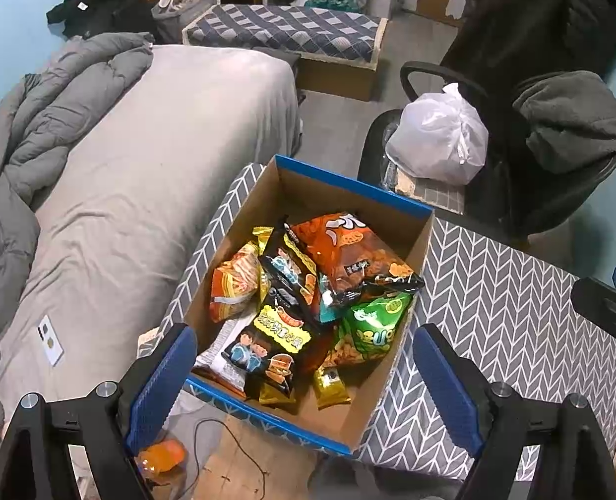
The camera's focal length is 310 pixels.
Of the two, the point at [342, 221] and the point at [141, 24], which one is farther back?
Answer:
The point at [141, 24].
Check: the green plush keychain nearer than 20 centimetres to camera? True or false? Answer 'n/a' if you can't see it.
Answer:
n/a
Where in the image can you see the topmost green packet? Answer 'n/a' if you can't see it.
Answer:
[372, 330]
